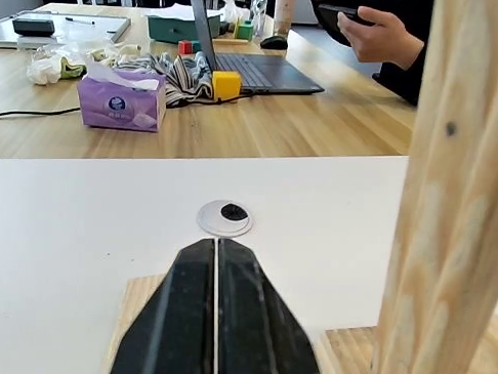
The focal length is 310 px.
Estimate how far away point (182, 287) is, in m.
0.069
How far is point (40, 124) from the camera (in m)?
0.468
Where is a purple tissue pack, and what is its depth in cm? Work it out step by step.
Position in the image: (110, 105)
Opposite edges: (119, 129), (124, 70)
Size in pixels = sqrt((124 - 119)**2 + (129 - 70)**2) = 59 px
Actual size ~ 8.6 cm
Distance = focal length * actual size / size in pixels = 310 * 8.6 / 59 = 45.2 cm
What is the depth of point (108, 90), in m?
0.444
